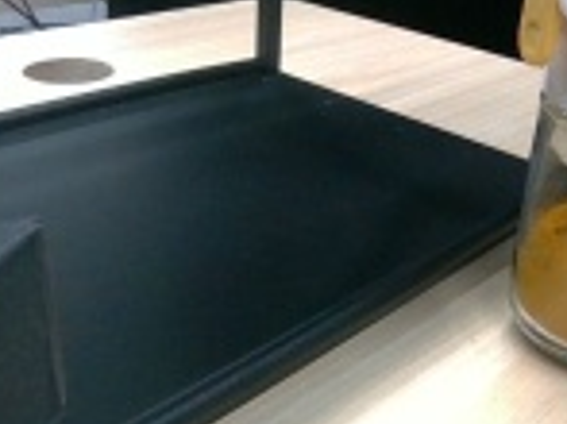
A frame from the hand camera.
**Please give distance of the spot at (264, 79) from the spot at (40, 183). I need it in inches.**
approx 6.5 in

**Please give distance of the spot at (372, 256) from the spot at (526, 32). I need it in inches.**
approx 4.4 in

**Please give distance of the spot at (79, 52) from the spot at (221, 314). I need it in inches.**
approx 12.8 in

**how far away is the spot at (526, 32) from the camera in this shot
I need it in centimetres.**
21.8 cm.

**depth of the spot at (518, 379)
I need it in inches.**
The depth is 10.0 in.

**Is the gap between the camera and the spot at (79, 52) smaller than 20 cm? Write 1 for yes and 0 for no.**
0

